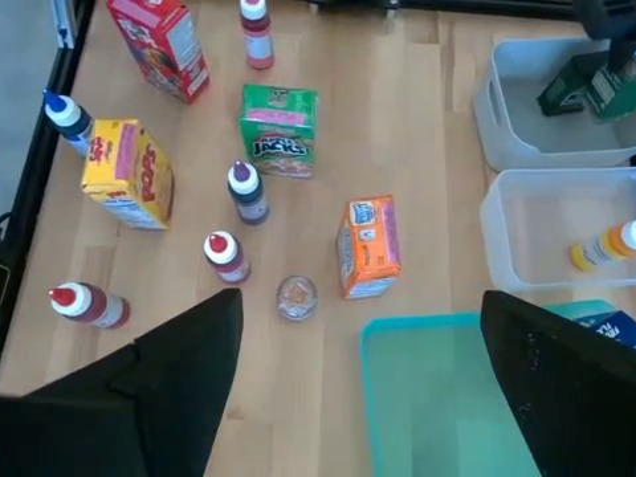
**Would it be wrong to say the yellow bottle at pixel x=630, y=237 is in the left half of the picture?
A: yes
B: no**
A

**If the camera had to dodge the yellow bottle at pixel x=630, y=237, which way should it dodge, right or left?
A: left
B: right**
A

